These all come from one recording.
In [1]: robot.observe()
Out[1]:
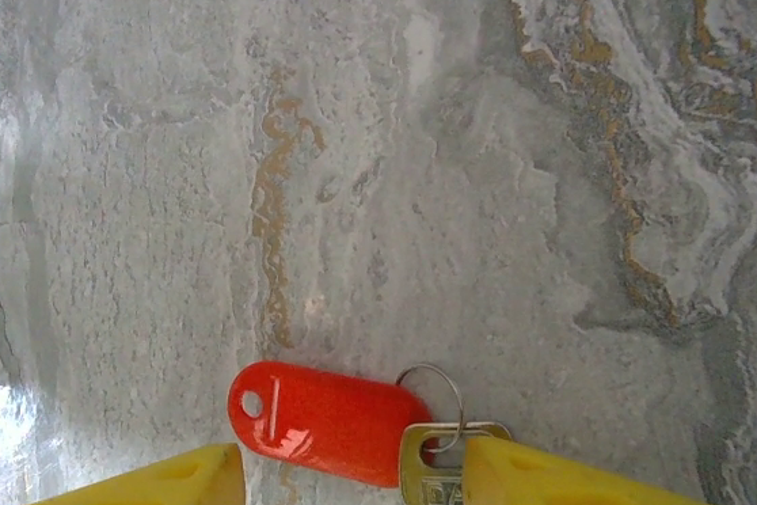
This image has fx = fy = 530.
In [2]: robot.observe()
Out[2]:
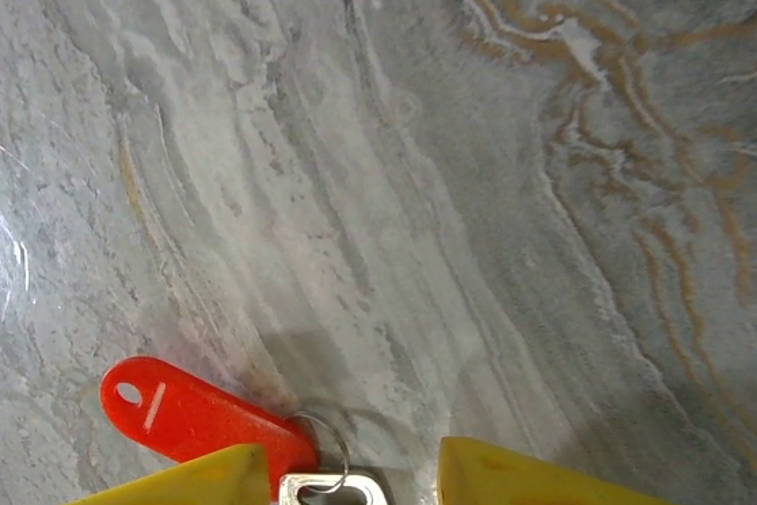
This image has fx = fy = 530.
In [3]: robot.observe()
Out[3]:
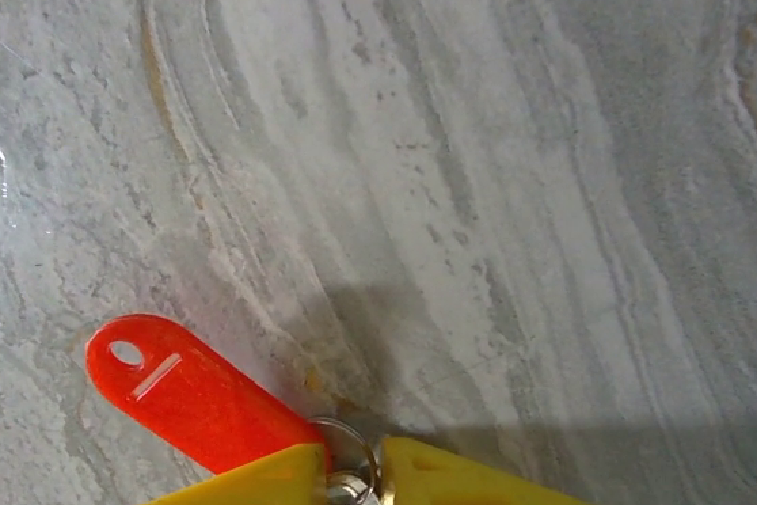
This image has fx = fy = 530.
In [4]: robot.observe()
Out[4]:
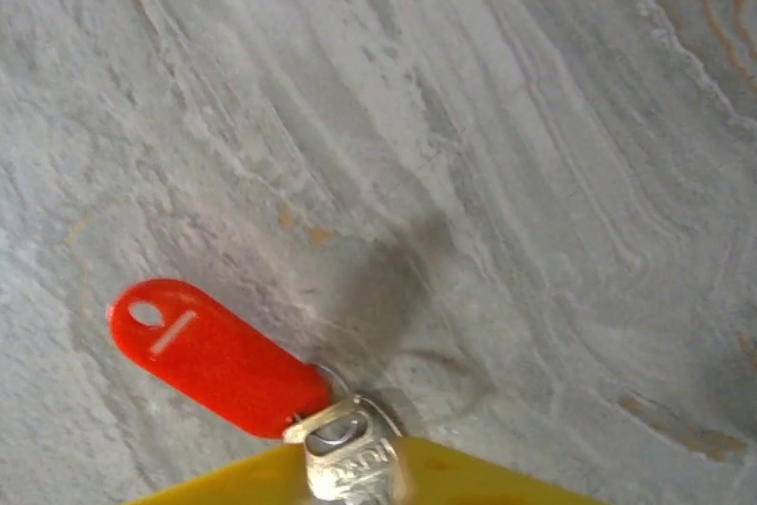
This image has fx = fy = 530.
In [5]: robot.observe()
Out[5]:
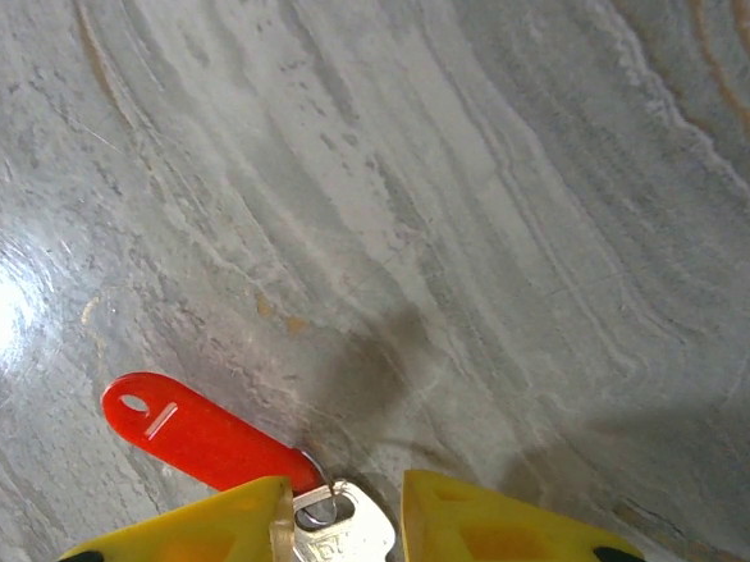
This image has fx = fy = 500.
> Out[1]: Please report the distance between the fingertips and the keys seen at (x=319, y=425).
2.2 cm
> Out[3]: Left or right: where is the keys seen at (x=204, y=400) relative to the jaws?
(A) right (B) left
(B)
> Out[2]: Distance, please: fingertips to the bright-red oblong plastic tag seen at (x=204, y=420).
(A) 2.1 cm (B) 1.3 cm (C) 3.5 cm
(C)
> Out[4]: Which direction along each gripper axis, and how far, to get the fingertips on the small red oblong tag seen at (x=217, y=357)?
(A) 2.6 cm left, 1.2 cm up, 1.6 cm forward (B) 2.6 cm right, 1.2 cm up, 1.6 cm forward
(A)
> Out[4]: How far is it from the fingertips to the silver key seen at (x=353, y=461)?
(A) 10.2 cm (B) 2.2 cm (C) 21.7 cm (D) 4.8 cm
(B)
